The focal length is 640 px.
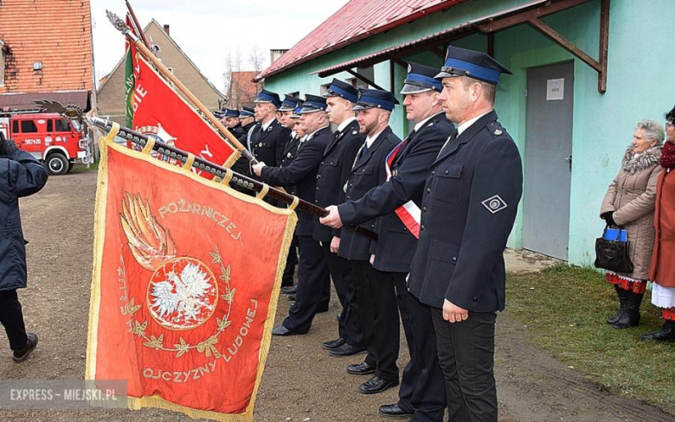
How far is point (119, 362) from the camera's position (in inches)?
120

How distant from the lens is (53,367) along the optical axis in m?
4.89

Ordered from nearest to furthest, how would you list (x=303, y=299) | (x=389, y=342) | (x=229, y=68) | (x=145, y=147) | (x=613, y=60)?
(x=145, y=147) < (x=389, y=342) < (x=303, y=299) < (x=613, y=60) < (x=229, y=68)

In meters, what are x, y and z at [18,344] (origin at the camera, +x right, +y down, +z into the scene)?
(-2.48, 1.04, 4.97)

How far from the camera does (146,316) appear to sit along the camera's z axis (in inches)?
123

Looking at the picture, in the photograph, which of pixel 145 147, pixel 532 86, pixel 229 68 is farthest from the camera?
pixel 229 68

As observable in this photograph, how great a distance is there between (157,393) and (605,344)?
3483 mm

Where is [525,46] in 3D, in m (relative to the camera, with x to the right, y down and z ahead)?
(2.36, -2.07, 8.02)

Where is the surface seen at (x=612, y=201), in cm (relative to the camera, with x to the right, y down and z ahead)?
(232, -8, 539)

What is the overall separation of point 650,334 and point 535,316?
1.02 meters

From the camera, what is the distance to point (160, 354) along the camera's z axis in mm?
3158

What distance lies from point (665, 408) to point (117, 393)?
3152mm

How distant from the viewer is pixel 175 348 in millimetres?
3174

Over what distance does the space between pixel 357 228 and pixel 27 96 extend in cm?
2965

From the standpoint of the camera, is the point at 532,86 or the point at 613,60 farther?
the point at 532,86

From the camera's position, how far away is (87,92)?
29.9 metres

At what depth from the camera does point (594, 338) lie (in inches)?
202

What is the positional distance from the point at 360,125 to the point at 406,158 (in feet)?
2.51

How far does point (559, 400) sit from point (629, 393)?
48 centimetres

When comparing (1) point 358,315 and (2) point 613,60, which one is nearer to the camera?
(1) point 358,315

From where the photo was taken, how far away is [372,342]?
4527 mm

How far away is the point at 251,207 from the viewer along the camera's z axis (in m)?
3.30

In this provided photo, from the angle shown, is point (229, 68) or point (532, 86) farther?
point (229, 68)
